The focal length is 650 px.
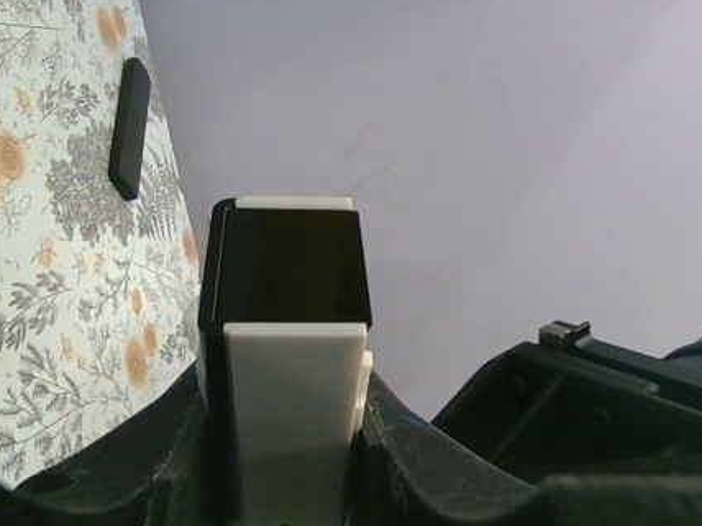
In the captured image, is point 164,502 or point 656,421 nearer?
point 164,502

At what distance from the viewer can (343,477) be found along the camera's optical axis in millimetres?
105

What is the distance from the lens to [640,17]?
27.91 inches

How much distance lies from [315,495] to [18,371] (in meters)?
0.31

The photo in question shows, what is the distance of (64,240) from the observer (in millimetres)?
432

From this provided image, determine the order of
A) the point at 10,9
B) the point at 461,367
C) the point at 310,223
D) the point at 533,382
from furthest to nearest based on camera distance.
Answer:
the point at 461,367 > the point at 10,9 > the point at 533,382 > the point at 310,223

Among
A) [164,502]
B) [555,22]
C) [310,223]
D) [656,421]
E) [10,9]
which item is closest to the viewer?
[164,502]

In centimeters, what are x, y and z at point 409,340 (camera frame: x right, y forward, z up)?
(7.1, 80.1, -9.5)

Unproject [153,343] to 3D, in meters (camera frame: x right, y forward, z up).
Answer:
(-0.176, 0.558, -0.071)

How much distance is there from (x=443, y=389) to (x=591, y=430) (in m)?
0.62

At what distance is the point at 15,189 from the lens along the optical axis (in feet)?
1.26

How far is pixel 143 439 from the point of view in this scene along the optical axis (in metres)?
0.09

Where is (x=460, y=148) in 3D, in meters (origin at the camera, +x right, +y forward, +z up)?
(0.122, 0.747, 0.129)

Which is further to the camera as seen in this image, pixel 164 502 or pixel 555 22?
pixel 555 22

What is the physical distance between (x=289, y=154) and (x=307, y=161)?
2.2 cm

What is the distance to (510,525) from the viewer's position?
40 mm

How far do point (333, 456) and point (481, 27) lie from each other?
69.4cm

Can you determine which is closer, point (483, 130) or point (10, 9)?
point (10, 9)

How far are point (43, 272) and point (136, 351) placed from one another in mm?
143

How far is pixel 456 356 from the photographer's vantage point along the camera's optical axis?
80.3cm

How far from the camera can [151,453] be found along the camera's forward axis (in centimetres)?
8.2

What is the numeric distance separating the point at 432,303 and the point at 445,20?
321mm

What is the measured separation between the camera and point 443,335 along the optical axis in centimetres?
79.8
